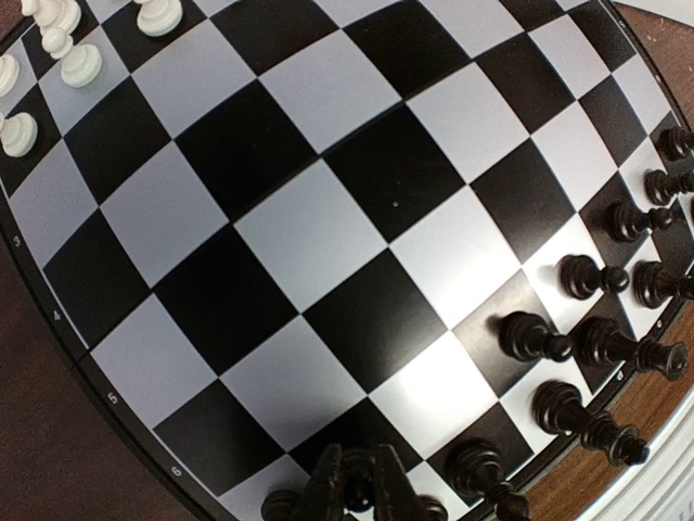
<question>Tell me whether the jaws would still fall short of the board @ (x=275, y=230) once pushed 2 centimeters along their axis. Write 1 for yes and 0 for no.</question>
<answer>1</answer>
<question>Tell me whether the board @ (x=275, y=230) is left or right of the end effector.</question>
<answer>Left.</answer>
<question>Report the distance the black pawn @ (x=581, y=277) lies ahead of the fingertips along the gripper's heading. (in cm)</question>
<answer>Around 3.2 centimeters.</answer>
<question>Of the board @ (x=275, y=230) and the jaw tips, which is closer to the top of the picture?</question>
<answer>The board @ (x=275, y=230).</answer>
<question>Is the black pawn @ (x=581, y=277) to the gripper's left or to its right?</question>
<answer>Right.</answer>
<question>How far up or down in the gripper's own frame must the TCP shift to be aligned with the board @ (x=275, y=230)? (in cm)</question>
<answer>Up: 5.6 centimeters.</answer>
